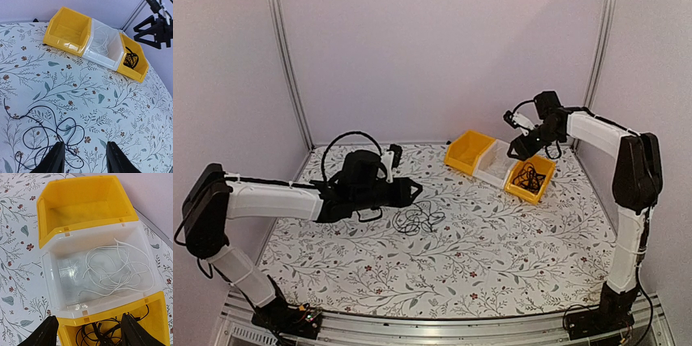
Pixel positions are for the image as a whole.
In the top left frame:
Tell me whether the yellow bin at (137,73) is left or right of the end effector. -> Going by the photo, right.
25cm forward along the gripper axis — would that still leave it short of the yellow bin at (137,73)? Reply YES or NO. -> YES
